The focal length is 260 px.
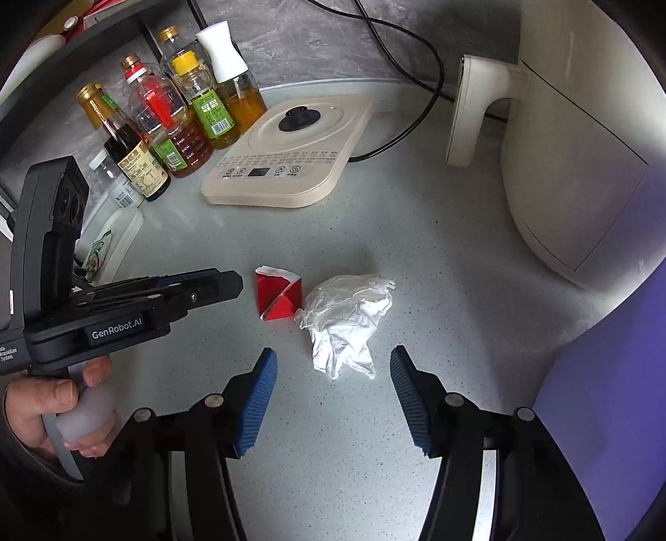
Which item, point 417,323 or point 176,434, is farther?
point 417,323

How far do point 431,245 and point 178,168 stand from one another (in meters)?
0.384

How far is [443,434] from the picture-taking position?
61 mm

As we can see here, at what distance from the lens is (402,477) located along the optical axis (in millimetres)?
120

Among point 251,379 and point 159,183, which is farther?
point 159,183

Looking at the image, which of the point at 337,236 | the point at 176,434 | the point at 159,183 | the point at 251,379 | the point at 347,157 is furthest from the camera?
the point at 159,183

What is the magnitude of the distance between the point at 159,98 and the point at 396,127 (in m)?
0.335

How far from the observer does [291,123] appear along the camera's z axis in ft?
0.957

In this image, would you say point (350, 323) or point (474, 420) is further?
point (350, 323)

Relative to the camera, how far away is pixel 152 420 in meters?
0.056

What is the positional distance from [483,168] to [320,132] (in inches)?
7.46

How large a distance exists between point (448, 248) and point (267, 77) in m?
0.402

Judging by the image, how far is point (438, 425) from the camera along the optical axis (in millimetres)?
64

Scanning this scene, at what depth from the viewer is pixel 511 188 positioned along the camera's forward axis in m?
0.177

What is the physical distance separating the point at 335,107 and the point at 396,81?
0.313ft

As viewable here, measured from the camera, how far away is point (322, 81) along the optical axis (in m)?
0.323

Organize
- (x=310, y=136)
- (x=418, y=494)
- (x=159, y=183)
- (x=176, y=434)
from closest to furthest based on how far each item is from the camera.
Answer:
(x=176, y=434) → (x=418, y=494) → (x=310, y=136) → (x=159, y=183)

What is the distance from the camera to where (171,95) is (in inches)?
10.22

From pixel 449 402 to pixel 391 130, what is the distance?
31.8 centimetres

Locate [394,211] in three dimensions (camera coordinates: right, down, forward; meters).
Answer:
(0.056, -0.053, 0.224)

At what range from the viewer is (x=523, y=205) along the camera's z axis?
0.525 ft

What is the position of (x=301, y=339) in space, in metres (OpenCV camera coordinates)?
(-0.023, 0.050, 0.184)

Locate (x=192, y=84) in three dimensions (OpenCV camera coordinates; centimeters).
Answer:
(-20.9, -28.2, 26.7)
